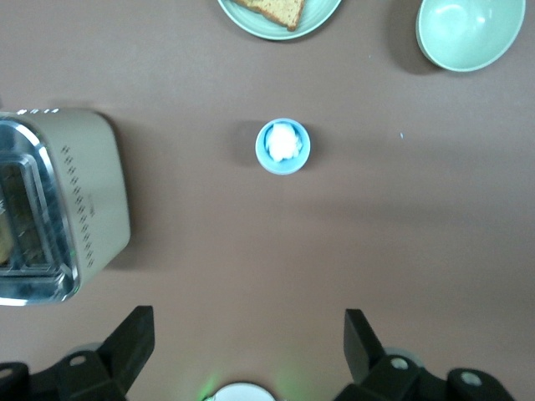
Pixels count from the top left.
How wide is the paler grey-blue cup, so I know how far to open the claw (centimetres)? Answer in JSON.
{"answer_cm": 8.4}
